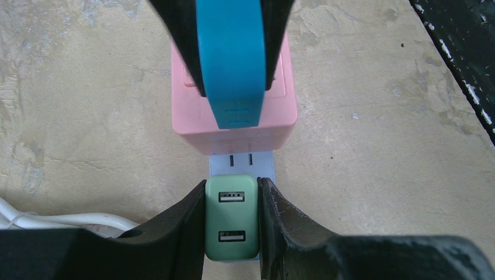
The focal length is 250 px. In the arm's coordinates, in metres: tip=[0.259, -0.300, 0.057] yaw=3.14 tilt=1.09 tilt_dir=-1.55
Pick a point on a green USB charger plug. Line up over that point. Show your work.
Green USB charger plug: at (231, 227)
Spot straight below the gripper: (238, 183)
Offset right in the image ≈ 0.000 m
Offset up in the image ≈ -0.023 m
Image right, in the arm's axes = (cos(yaw), sin(yaw)) = (cos(3.14), sin(3.14)) = (-1.000, 0.002)
Image up, in the arm's axes = (-sin(yaw), cos(yaw)) = (-0.002, -1.000)
Move = offset right × image right + offset up × image up = 0.000 × (-1.000, 0.002) + (-0.023) × (-0.002, -1.000) = (0.000, 0.023) m
Target = tip + move = (0.259, -0.300) + (0.000, 0.023) = (0.259, -0.277) m
Distance to move = √(0.000² + 0.023²) = 0.023 m
Already lined up (within 0.02 m)? 0.023 ≥ 0.02, so no
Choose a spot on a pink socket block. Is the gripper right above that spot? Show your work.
Pink socket block: at (213, 141)
Spot straight below the gripper: (238, 183)
Offset right in the image ≈ -0.011 m
Offset up in the image ≈ 0.020 m
Image right, in the arm's axes = (cos(yaw), sin(yaw)) = (cos(3.14), sin(3.14)) = (-1.000, 0.002)
Image up, in the arm's axes = (-sin(yaw), cos(yaw)) = (-0.002, -1.000)
Move = offset right × image right + offset up × image up = -0.011 × (-1.000, 0.002) + 0.020 × (-0.002, -1.000) = (0.011, -0.020) m
Target = tip + move = (0.259, -0.300) + (0.011, -0.020) = (0.270, -0.320) m
Distance to move = √(0.011² + (-0.020)²) = 0.023 m
Lined up (within 0.02 m)? 0.023 ≥ 0.02, so no
